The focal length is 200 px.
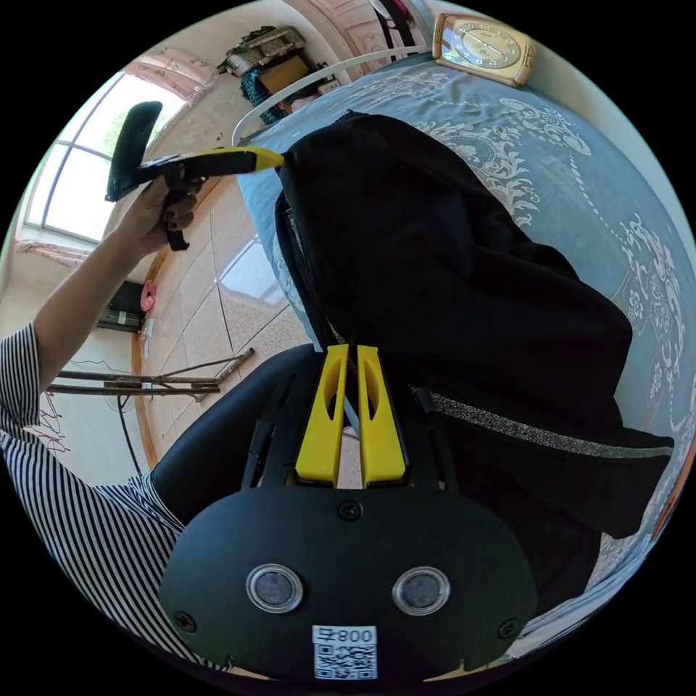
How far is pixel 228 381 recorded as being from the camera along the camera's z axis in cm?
122.4

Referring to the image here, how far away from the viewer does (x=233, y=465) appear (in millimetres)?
219

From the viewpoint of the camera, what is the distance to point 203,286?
1528mm

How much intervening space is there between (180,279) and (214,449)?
2.596m

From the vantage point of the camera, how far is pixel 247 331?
1.187 metres

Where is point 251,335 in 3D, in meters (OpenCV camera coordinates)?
(-0.585, -0.116, 1.170)

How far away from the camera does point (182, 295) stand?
1.727m

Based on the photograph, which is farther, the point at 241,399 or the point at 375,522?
the point at 241,399

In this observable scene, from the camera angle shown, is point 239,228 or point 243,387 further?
point 239,228

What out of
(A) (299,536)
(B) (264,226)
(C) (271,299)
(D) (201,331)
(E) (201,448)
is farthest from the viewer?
(D) (201,331)

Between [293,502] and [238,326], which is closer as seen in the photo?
[293,502]

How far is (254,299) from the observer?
46.95 inches

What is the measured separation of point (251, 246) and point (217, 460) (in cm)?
151.2

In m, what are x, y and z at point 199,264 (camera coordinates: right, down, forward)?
(-1.490, -0.909, 1.634)

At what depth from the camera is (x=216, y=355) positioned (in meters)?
1.316

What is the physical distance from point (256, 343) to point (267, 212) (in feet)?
3.005

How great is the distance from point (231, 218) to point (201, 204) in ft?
4.284

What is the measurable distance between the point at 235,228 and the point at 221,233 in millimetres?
252

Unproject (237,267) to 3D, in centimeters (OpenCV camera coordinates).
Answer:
(-82.0, -65.2, 132.6)

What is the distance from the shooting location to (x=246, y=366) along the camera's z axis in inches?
45.61

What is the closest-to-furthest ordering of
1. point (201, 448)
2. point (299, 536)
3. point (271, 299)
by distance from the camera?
point (299, 536) → point (201, 448) → point (271, 299)

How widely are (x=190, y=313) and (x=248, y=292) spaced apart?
0.903 m

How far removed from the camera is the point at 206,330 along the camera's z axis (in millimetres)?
1415
